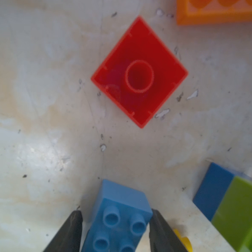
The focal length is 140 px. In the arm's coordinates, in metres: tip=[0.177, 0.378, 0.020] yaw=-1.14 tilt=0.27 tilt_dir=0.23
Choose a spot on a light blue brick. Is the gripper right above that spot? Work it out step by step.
Light blue brick: at (120, 218)
Going straight down, the gripper lands at: (117, 213)
Error right in the image ≈ 0.002 m
Error up in the image ≈ 0.008 m (as if seen from straight overhead; perspective puts the point's pixel below the landing spot)
Image right, in the arm's axes = (cos(yaw), sin(yaw)) = (cos(-1.14), sin(-1.14)) = (0.418, -0.909)
Image up, in the arm's axes = (-sin(yaw), cos(yaw)) = (0.909, 0.418)
Move = error right × image right + error up × image up = 0.002 × (0.418, -0.909) + 0.008 × (0.909, 0.418) = (0.008, 0.002) m
Goal = tip + move = (0.177, 0.378) + (0.008, 0.002) = (0.185, 0.380) m
Length of the move = √(0.008² + 0.002²) = 0.008 m
Lined up (within 0.02 m)? 0.008 < 0.02, so yes
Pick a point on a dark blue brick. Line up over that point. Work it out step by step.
Dark blue brick: at (211, 189)
Going straight down, the gripper lands at: (117, 213)
Error right in the image ≈ 0.063 m
Error up in the image ≈ 0.015 m
Image right, in the arm's axes = (cos(yaw), sin(yaw)) = (cos(-1.14), sin(-1.14)) = (0.418, -0.909)
Image up, in the arm's axes = (-sin(yaw), cos(yaw)) = (0.909, 0.418)
Move = error right × image right + error up × image up = 0.063 × (0.418, -0.909) + 0.015 × (0.909, 0.418) = (0.040, -0.051) m
Goal = tip + move = (0.177, 0.378) + (0.040, -0.051) = (0.217, 0.327) m
Length of the move = √(0.040² + (-0.051)²) = 0.065 m
Lined up to begin with (within 0.02 m)? 0.065 ≥ 0.02, so no
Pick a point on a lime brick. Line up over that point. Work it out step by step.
Lime brick: at (242, 207)
Going straight down, the gripper lands at: (117, 213)
Error right in the image ≈ 0.068 m
Error up in the image ≈ 0.016 m
Image right, in the arm's axes = (cos(yaw), sin(yaw)) = (cos(-1.14), sin(-1.14)) = (0.418, -0.909)
Image up, in the arm's axes = (-sin(yaw), cos(yaw)) = (0.909, 0.418)
Move = error right × image right + error up × image up = 0.068 × (0.418, -0.909) + 0.016 × (0.909, 0.418) = (0.043, -0.055) m
Goal = tip + move = (0.177, 0.378) + (0.043, -0.055) = (0.220, 0.323) m
Length of the move = √(0.043² + (-0.055)²) = 0.070 m
Lined up to begin with (within 0.02 m)? 0.070 ≥ 0.02, so no
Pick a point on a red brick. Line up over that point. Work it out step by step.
Red brick: at (139, 74)
Going straight down, the gripper lands at: (117, 213)
Error right in the image ≈ 0.011 m
Error up in the image ≈ 0.081 m
Image right, in the arm's axes = (cos(yaw), sin(yaw)) = (cos(-1.14), sin(-1.14)) = (0.418, -0.909)
Image up, in the arm's axes = (-sin(yaw), cos(yaw)) = (0.909, 0.418)
Move = error right × image right + error up × image up = 0.011 × (0.418, -0.909) + 0.081 × (0.909, 0.418) = (0.078, 0.024) m
Goal = tip + move = (0.177, 0.378) + (0.078, 0.024) = (0.255, 0.402) m
Length of the move = √(0.078² + 0.024²) = 0.082 m
Lined up to begin with (within 0.02 m)? 0.082 ≥ 0.02, so no
